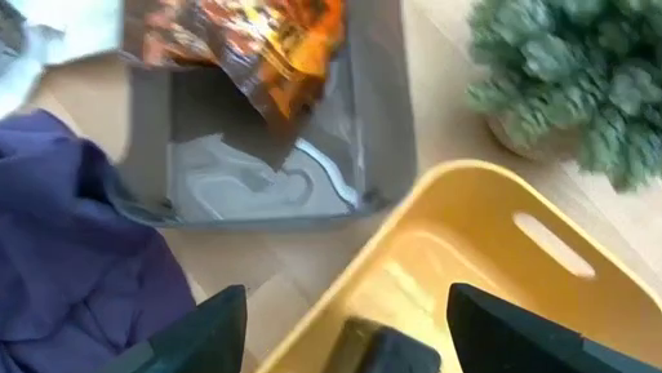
Decreasing the gripper's distance from the grey tray @ (210, 173) requires a lateral move to the left.
Which way the yellow bin @ (452, 239) moves to reach the grey tray @ (210, 173), left or right in the image: left.
The grey tray @ (210, 173) is the target; the vertical direction the yellow bin @ (452, 239) needs to travel in the image is up.
